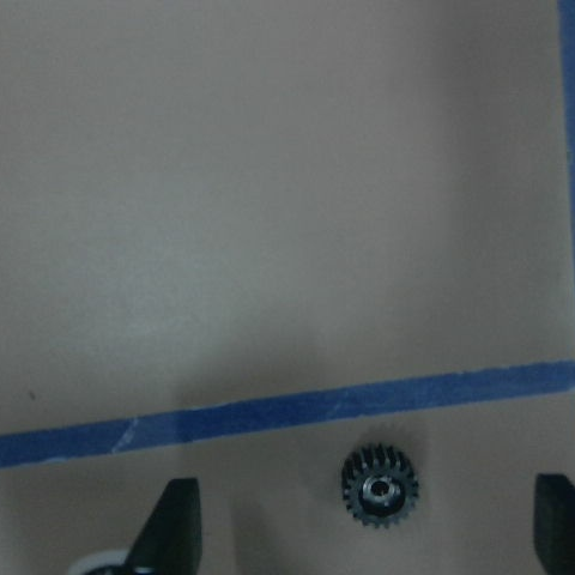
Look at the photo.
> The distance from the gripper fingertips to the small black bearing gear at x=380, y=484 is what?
0.6 cm.
